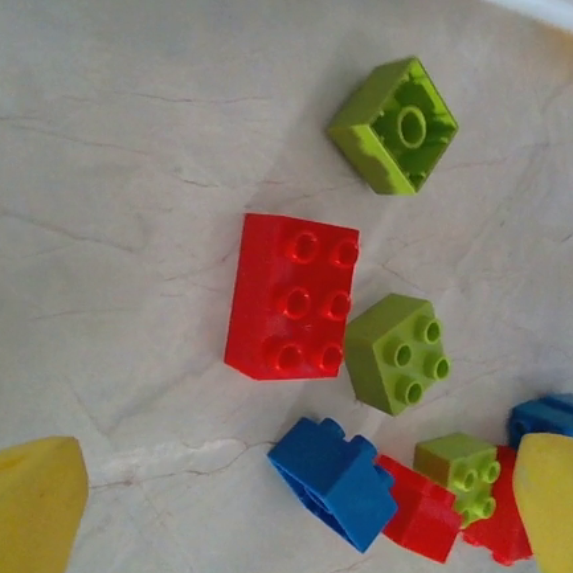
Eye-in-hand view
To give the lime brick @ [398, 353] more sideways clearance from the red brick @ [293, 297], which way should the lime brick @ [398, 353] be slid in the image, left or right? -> right
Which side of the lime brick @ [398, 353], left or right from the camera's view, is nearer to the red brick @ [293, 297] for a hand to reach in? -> left
